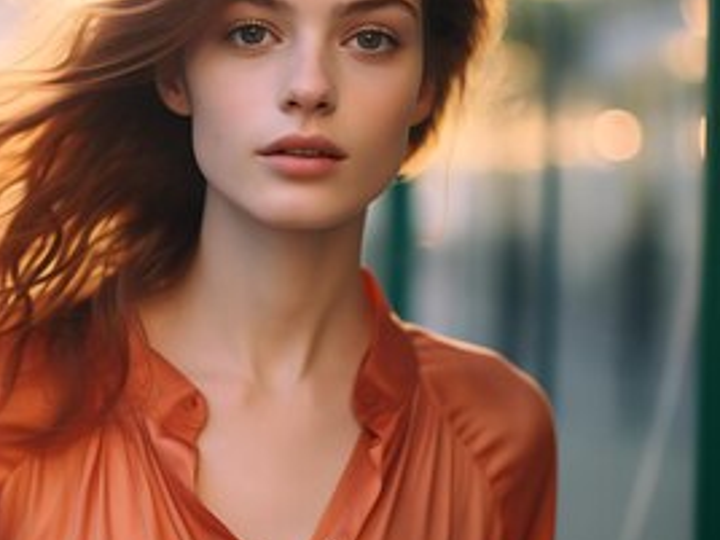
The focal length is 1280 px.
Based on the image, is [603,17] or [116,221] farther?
[603,17]

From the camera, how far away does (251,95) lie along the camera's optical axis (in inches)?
44.2

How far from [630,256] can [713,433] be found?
123 centimetres

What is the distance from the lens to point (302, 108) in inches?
43.6

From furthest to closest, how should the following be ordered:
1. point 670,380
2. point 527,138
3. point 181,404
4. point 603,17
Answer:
point 527,138 → point 603,17 → point 670,380 → point 181,404

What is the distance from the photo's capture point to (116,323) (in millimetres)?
1275

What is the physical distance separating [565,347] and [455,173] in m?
1.28

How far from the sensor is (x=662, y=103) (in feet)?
9.09

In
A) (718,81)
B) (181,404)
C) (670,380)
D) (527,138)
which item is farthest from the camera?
(527,138)

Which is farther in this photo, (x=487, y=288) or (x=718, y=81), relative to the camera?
(x=487, y=288)

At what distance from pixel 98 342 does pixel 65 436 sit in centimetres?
11

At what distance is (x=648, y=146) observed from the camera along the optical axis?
2.85m

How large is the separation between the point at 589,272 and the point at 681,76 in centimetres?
67

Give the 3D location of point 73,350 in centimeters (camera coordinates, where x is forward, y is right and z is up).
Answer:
(126, -29, -8)

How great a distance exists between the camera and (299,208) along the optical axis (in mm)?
1126

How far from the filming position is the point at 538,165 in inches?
144

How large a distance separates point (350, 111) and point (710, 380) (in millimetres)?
795

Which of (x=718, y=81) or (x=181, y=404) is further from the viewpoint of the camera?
(x=718, y=81)

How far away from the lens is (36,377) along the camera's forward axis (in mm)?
1220

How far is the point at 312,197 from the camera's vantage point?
3.69 ft

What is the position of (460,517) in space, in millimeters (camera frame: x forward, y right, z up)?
(1262, 97, -240)

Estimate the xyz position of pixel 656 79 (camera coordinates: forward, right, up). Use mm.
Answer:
(2827, 641, 415)

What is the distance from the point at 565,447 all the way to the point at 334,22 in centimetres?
217
